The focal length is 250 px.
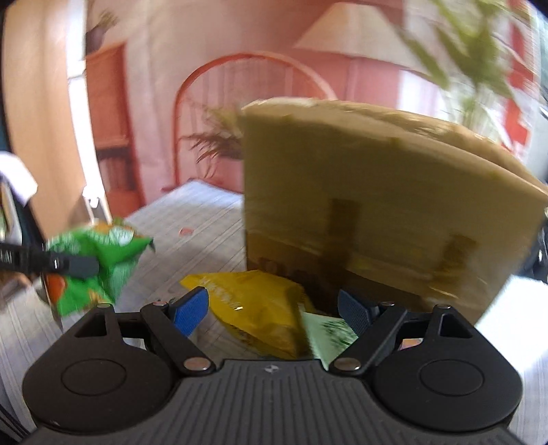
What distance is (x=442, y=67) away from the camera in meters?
0.359

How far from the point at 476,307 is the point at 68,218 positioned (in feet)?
4.300

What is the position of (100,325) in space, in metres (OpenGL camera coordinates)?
(-0.061, -0.035, -0.072)

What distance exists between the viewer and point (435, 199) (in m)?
0.168

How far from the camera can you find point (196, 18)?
403mm

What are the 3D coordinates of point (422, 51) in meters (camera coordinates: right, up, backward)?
(0.303, 0.352, -0.353)

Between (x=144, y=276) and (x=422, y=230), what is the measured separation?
349 millimetres

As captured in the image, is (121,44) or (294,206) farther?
(121,44)

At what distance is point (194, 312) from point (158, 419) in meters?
0.071

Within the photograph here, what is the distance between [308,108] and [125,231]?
7.12 inches

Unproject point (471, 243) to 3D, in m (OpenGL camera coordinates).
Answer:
(0.168, -0.014, -0.166)

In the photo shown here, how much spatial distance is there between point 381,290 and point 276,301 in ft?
0.353

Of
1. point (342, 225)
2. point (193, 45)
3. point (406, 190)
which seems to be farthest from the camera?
point (193, 45)

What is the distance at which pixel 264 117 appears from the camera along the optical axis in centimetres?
21.1

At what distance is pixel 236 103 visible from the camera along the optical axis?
1.657ft

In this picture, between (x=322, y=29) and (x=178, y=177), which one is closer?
(x=322, y=29)

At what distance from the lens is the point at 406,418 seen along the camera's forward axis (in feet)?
0.114

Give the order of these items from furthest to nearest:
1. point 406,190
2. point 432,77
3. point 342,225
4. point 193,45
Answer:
point 193,45 > point 432,77 > point 342,225 > point 406,190

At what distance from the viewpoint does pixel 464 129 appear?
275 mm

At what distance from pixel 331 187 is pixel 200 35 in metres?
0.486

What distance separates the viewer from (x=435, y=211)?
173mm

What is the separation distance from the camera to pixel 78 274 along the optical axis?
0.148 metres

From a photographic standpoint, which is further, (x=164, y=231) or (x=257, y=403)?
(x=164, y=231)
